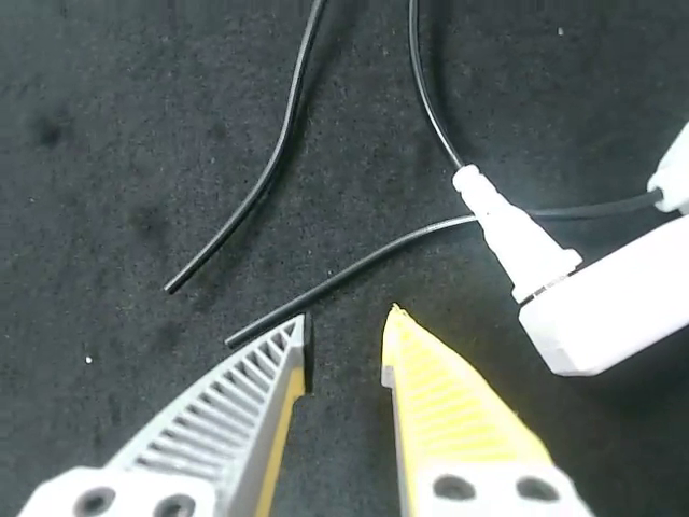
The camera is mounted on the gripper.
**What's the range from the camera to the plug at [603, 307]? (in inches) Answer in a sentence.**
The range from the camera to the plug at [603, 307] is 4.5 in.

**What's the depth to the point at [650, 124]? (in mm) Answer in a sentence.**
The range from the camera to the point at [650, 124] is 148 mm.

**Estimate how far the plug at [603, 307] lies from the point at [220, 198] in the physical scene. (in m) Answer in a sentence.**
A string stretched from the point at [220, 198] to the plug at [603, 307] would measure 0.123 m.

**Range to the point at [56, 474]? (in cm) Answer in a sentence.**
The camera sees the point at [56, 474] at a depth of 16.3 cm.

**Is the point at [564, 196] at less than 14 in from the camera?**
Yes.

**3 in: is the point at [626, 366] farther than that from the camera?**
Yes.

